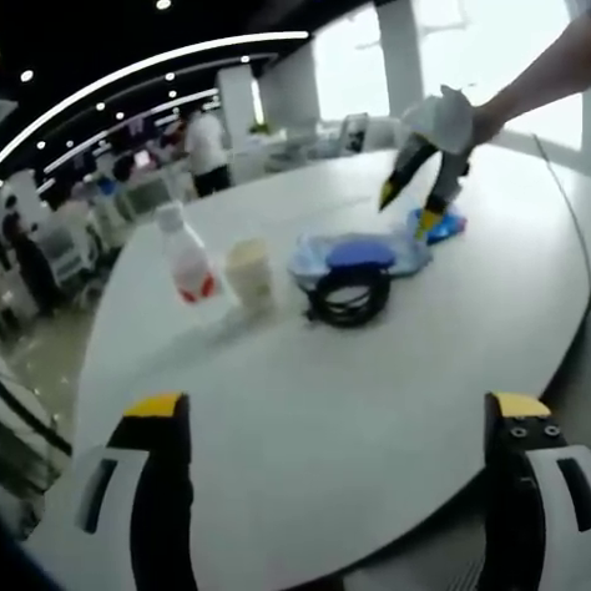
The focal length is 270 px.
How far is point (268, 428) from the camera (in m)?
0.220
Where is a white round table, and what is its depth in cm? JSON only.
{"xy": [298, 417], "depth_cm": 22.8}
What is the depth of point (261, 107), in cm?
489.0
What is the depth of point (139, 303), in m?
0.411
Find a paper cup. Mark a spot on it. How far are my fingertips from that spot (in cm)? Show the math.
Where the fingertips would meet: pixel (329, 389), depth ≈ 12.4 cm
Paper cup: pixel (251, 274), depth ≈ 31.1 cm
Forward = object depth - fingertip depth = 31.1 - 12.4 = 18.7 cm
Right of the fingertips ≈ -9.8 cm
Down from the fingertips ≈ -6.6 cm
Total distance = sqrt(forward^2 + right^2 + down^2) = sqrt(18.7^2 + (-9.8)^2 + (-6.6)^2) = 22.1 cm
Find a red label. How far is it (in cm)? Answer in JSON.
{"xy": [206, 284], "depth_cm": 28.2}
